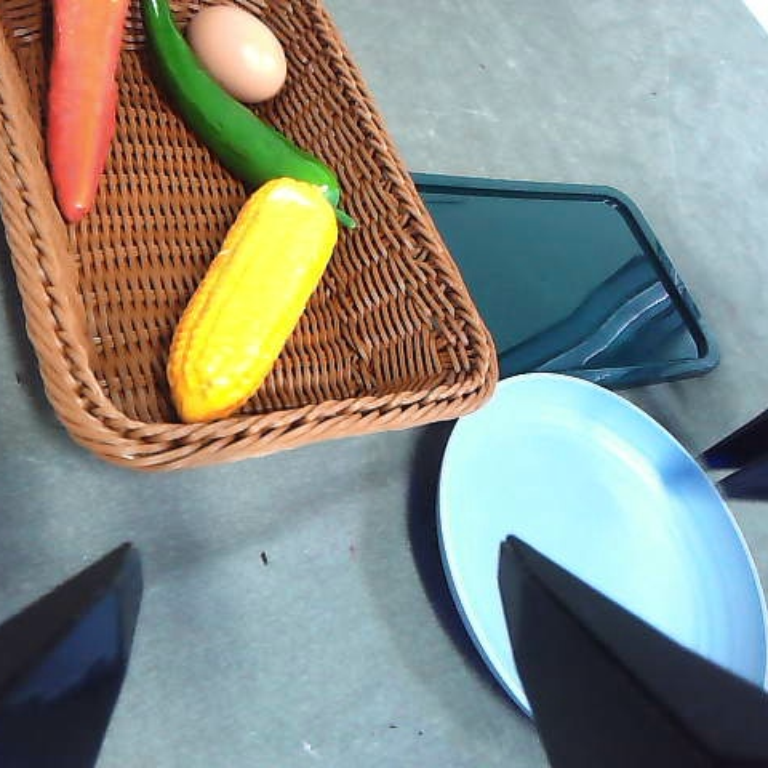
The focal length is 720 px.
Q: Starting from the current fingertip position, how should the arm move in the gripper frame to reach the green pepper seen at 218,117? A rough figure will do.
A: 6 cm left, 7 cm up and 30 cm forward
Q: left or right of the jaws: the plate seen at 600,528
A: right
Q: In a straight line, how far is the basket seen at 119,423 from the fingertips? A rough figure will do.
A: about 13 cm
Q: Tell me the gap between the fingertips and the corn seen at 250,298. A rough figure will do.
A: about 19 cm
Q: find the forward offset of the plate seen at 600,528 from the fingertips along the tool axis
A rough figure will do.
A: about 24 cm
